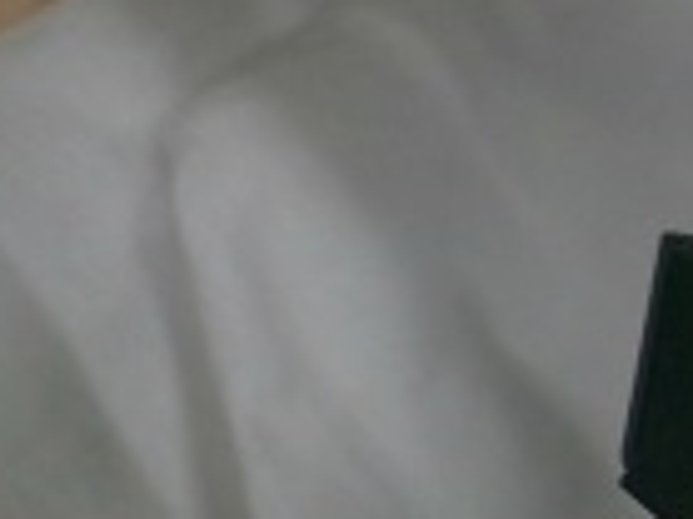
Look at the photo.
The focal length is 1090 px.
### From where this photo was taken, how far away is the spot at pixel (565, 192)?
145 mm.

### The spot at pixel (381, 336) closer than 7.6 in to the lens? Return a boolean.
True

